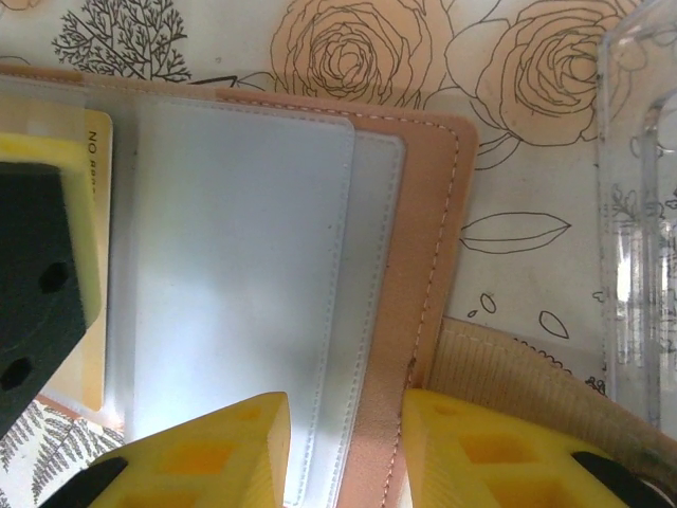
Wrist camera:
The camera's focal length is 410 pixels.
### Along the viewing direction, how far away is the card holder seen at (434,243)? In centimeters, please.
about 8.6 centimeters

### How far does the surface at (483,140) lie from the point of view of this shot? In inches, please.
about 3.2 inches

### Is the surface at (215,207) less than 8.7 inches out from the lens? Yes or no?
yes

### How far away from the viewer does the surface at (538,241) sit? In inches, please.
about 3.2 inches

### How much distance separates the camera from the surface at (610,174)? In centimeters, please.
about 7.5 centimeters

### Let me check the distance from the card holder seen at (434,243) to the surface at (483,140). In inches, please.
about 0.9 inches

